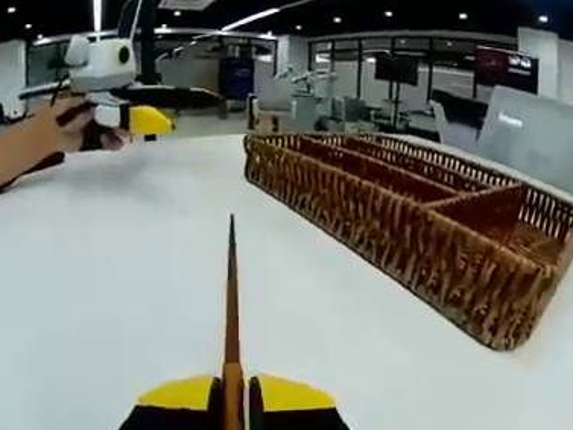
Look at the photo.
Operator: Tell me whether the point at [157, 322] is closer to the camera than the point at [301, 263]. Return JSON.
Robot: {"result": true}
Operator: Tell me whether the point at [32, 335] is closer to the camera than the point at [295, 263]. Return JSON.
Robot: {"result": true}
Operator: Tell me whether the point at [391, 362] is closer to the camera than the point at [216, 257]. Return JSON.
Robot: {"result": true}
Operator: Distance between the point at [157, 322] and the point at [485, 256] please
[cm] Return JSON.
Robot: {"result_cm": 18}
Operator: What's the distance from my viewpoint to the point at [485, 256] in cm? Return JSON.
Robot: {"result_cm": 14}
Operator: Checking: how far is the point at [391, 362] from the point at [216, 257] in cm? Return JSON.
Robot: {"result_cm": 14}
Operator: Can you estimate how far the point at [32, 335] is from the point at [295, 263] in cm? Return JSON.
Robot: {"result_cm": 18}
